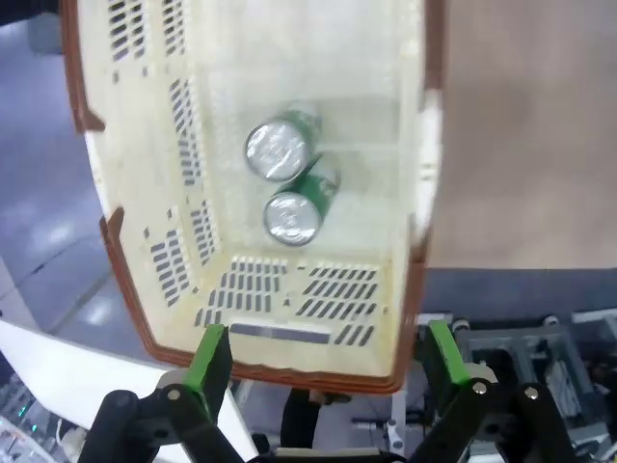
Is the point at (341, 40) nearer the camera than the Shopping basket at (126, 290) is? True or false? False
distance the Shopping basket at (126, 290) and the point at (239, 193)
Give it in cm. Approximately 20.2 cm.
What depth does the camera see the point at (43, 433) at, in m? Maybe 2.214 m.
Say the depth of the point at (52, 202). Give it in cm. Around 168.6 cm.
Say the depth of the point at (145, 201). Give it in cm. About 29.9 cm from the camera.
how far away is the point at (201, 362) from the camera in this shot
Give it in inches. Approximately 4.3 in.
